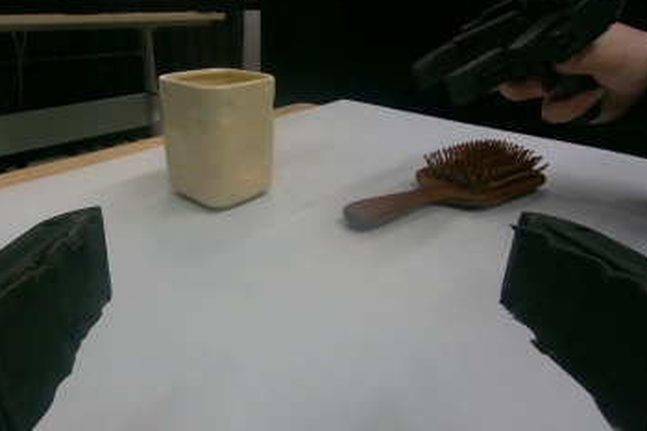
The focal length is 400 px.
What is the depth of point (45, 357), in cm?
6.7
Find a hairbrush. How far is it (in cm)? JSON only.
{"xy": [481, 172], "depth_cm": 38.2}
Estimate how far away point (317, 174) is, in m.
0.444
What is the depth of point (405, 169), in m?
0.463
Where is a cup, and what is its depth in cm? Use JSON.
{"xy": [215, 100], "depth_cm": 31.2}
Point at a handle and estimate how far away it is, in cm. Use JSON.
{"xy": [370, 213], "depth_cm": 33.2}
